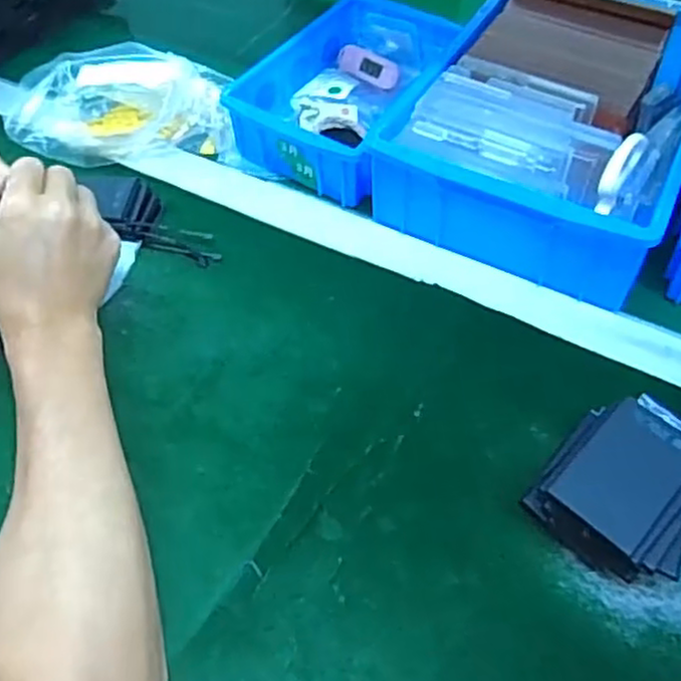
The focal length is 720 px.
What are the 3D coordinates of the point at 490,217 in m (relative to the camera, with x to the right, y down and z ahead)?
(0.102, -0.085, 0.484)

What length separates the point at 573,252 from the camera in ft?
1.549

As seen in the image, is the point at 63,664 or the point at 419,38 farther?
the point at 419,38

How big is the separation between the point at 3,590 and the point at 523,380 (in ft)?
1.022

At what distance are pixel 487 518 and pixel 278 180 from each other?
324 mm

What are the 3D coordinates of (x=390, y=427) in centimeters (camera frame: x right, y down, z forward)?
(3.0, 5.1, 44.7)

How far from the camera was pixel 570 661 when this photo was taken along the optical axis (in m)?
0.371

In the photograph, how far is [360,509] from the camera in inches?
16.28

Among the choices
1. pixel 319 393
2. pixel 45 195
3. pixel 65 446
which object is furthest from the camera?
pixel 319 393

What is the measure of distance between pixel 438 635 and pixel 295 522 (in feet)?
0.307

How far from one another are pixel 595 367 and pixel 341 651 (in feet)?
0.781

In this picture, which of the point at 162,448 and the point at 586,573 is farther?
the point at 162,448

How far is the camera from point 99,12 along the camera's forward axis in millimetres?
800

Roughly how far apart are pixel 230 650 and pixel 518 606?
0.147 meters

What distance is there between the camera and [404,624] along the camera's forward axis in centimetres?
37.9

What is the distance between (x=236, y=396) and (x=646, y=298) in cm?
29.5

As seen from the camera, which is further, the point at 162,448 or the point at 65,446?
the point at 162,448

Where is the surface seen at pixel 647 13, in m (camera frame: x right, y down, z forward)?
(0.261, -0.278, 0.587)

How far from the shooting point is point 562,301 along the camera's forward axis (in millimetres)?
503

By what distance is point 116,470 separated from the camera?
0.384 metres

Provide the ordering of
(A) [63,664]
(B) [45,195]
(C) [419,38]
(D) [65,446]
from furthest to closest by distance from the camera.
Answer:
(C) [419,38], (B) [45,195], (D) [65,446], (A) [63,664]

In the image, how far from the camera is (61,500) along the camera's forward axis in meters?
0.359

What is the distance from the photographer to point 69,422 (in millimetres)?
384
